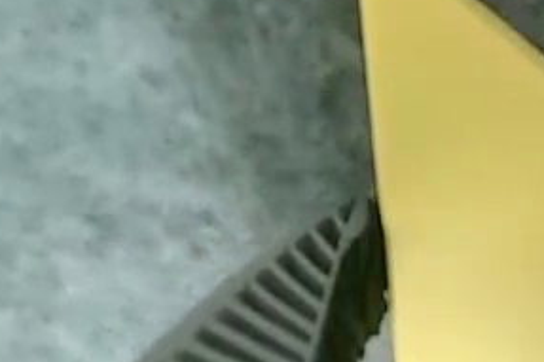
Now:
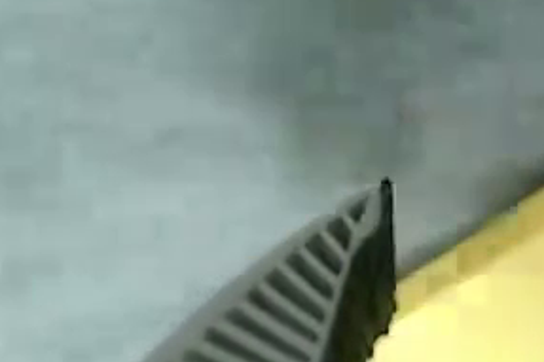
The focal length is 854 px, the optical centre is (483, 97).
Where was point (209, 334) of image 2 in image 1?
on the gripper
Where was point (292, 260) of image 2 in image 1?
on the gripper
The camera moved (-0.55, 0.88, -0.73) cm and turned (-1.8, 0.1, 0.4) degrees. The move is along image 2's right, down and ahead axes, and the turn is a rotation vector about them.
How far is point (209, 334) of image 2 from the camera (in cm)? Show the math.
Same point in image 1: it moves with the camera, so can't triangulate
Estimated depth ~ 9.4 cm
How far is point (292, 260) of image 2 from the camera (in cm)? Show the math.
Same point in image 1: it moves with the camera, so can't triangulate
Estimated depth ~ 10.6 cm
